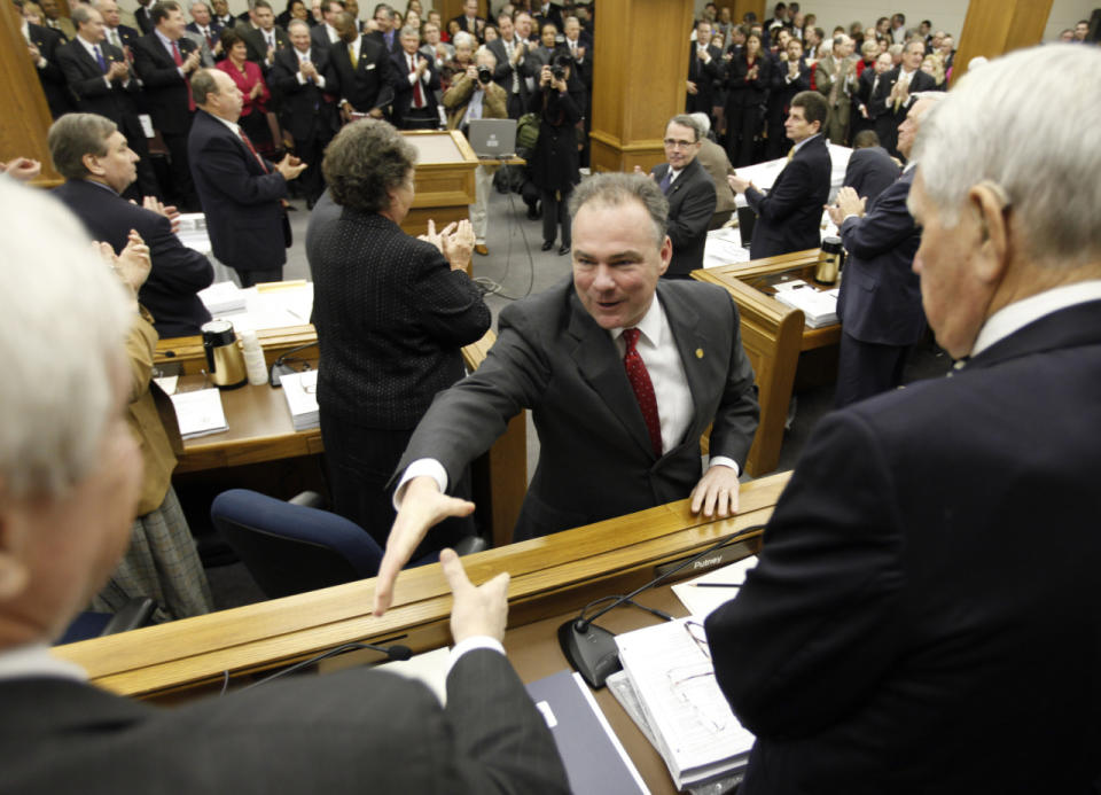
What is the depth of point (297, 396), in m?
2.422
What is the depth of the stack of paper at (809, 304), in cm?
342.8
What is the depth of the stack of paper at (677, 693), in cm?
109.5
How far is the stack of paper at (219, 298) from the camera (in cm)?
317.5
